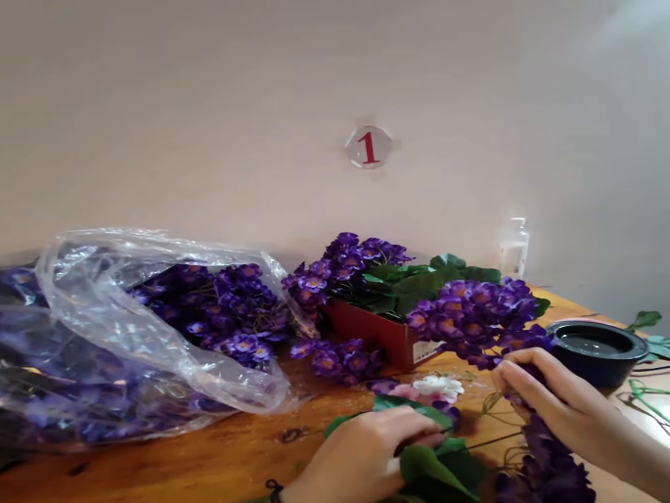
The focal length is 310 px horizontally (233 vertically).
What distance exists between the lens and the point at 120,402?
1.205 feet

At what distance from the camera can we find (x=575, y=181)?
0.76m

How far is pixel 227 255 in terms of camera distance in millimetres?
661

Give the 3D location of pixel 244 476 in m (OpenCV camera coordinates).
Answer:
(-0.099, 0.321, 0.289)

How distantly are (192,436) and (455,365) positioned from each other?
39.2cm

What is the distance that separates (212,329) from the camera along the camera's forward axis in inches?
22.63

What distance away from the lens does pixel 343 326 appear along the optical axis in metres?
0.56

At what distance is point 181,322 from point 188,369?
302 mm

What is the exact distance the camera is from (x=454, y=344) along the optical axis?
1.167 feet

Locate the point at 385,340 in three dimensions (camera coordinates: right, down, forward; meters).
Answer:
(0.081, 0.190, 0.467)

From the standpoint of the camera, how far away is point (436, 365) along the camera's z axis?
1.477 feet

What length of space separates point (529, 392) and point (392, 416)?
4.21 inches

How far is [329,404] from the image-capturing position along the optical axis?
1.275ft

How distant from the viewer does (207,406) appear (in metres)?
0.39

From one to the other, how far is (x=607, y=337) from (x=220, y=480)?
557mm

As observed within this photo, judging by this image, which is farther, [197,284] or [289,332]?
[197,284]

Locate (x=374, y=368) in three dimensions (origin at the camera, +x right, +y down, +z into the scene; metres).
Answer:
(0.060, 0.236, 0.432)

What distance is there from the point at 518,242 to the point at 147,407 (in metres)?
0.85

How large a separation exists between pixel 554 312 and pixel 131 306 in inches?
30.11
